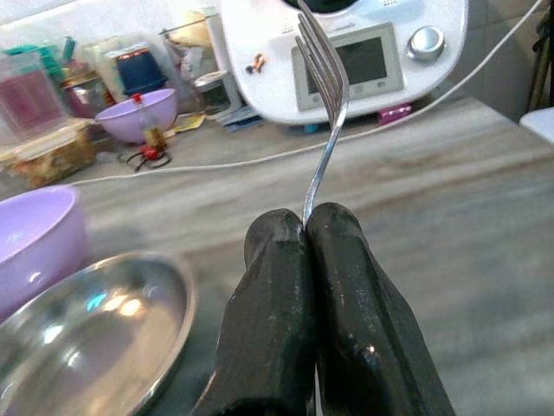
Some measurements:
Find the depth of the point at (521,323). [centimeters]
16.3 cm
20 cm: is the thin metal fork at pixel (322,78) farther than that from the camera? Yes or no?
no
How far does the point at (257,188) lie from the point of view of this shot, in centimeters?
35.8 cm
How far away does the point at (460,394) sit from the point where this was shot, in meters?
0.144 m
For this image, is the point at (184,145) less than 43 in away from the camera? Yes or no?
yes
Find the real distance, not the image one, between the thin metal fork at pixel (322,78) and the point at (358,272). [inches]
3.5 in
